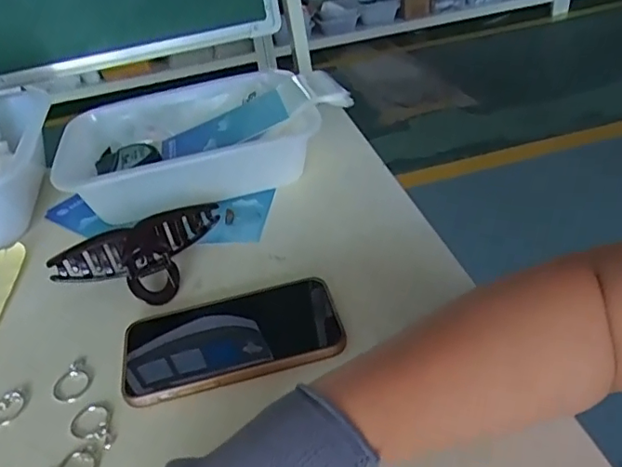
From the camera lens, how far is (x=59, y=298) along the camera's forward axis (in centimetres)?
44.2

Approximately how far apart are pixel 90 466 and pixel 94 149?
38.5 cm

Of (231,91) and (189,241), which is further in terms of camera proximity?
(231,91)

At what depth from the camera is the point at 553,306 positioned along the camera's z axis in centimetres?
29.0

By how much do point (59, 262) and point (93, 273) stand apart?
0.090 feet

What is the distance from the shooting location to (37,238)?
53.0cm

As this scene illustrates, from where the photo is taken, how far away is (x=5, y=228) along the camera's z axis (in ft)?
1.690

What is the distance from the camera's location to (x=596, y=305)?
0.944ft

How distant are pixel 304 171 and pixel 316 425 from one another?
1.189ft

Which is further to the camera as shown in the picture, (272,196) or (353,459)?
(272,196)

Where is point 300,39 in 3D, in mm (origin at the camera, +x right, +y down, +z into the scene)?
(-16, -300, 851)

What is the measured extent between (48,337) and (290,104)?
30.7 centimetres

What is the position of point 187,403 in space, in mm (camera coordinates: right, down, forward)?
(-77, 106, 343)

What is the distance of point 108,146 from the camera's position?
0.618m

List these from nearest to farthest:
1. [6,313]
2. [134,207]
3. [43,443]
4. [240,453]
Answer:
[240,453] → [43,443] → [6,313] → [134,207]

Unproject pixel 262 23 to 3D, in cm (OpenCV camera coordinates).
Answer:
(-7.3, -31.7, 83.2)

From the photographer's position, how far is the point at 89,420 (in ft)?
1.130

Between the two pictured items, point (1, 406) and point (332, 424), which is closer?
point (332, 424)

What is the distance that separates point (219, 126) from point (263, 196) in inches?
3.87

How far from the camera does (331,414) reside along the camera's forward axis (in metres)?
0.210

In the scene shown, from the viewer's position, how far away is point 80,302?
43.7 cm

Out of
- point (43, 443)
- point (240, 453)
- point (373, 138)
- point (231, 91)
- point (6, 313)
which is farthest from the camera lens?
point (373, 138)

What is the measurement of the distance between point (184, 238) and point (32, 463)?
0.705 feet
